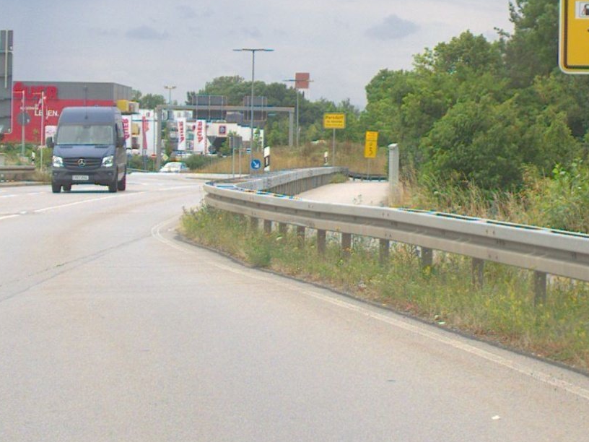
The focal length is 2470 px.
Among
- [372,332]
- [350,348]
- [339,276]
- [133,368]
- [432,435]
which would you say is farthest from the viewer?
[339,276]

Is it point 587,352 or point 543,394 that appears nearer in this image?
point 543,394

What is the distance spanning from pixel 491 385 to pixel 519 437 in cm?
249

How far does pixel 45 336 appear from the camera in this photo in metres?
18.6

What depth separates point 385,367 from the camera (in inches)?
631

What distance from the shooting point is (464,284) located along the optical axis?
23158 mm

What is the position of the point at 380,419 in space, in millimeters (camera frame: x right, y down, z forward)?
(455, 1054, 13255)

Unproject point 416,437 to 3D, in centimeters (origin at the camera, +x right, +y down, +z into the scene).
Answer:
(61, 108, 1250)

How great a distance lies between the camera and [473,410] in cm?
1367

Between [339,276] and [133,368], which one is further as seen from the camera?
[339,276]

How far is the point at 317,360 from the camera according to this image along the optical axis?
54.6ft

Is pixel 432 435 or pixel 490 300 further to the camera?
pixel 490 300

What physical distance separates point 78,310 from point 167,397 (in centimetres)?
686

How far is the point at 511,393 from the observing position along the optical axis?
47.6 ft

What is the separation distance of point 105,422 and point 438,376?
319cm

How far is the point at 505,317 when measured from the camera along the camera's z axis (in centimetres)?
1909

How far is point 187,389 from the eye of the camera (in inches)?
584

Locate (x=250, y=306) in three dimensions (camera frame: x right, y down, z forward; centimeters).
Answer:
(-38, 74, 2148)

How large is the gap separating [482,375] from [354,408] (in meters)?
2.00

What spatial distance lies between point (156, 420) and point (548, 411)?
2189 millimetres

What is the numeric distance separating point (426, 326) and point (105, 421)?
21.5 ft

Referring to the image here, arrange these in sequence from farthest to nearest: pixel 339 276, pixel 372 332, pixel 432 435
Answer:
pixel 339 276 → pixel 372 332 → pixel 432 435

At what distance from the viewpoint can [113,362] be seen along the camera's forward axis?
1639 centimetres
